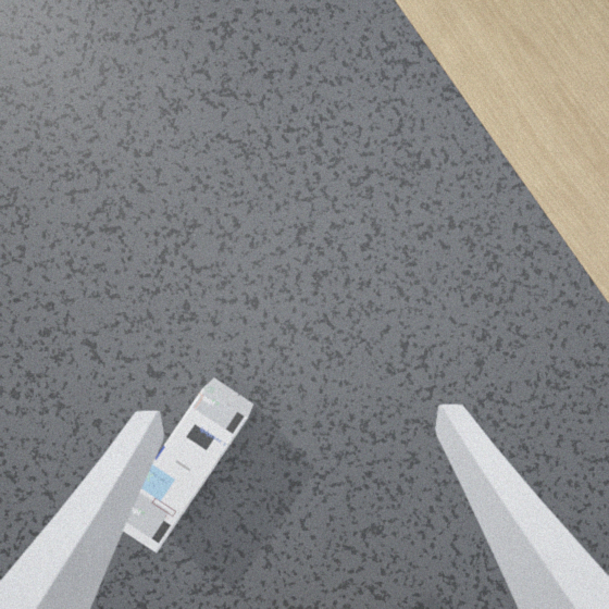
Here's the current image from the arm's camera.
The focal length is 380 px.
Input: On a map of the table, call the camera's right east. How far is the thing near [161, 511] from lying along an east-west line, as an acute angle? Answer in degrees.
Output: 56
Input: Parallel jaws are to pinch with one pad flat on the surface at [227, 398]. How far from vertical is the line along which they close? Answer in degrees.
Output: 89
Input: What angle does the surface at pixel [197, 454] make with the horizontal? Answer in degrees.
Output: 0
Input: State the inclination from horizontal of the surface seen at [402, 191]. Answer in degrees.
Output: 0
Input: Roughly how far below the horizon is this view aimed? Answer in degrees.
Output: 89
